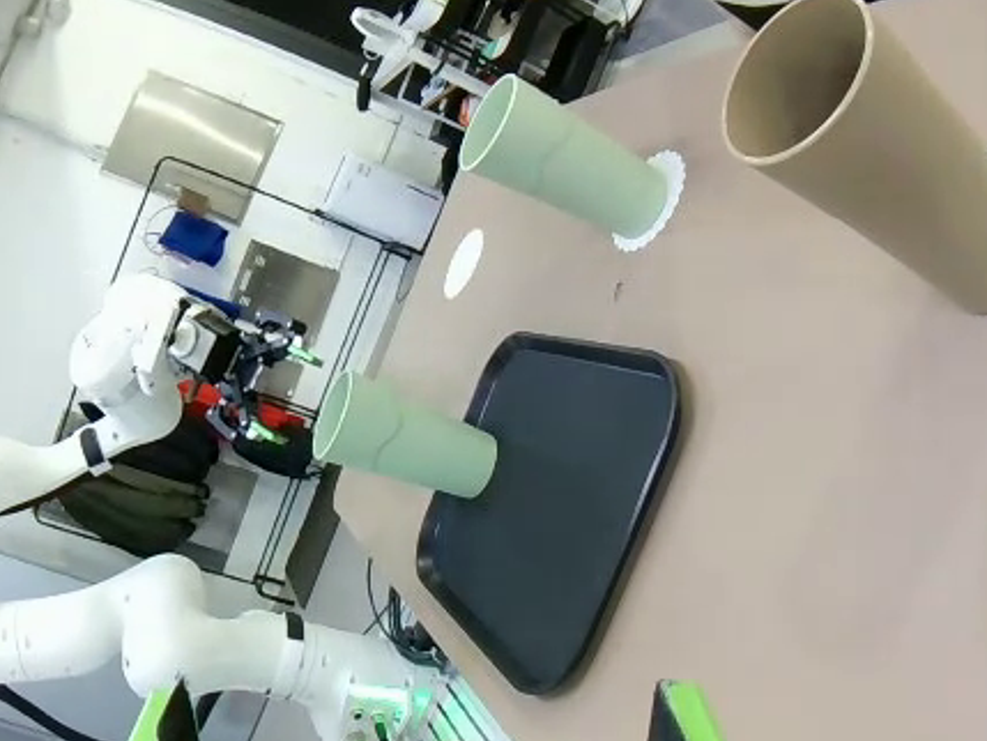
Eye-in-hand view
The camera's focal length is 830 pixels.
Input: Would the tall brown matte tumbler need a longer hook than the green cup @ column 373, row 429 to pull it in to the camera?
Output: no
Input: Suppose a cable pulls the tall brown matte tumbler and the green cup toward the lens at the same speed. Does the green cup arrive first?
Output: no
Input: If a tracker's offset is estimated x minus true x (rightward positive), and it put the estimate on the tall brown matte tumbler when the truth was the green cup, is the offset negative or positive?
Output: positive
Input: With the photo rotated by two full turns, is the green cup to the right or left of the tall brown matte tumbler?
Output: left
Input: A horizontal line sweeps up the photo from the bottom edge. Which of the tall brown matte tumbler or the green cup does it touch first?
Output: the green cup
